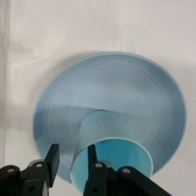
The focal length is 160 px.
in-plane offset from the tool axis to the blue plate at <121, 81>: right: 2.4 inches and up: 3.2 inches
the cup at <109, 135> side relative to gripper (left/right): right
fingers to the blue plate at <121, 81> forward along the gripper's axis: 1.9 inches
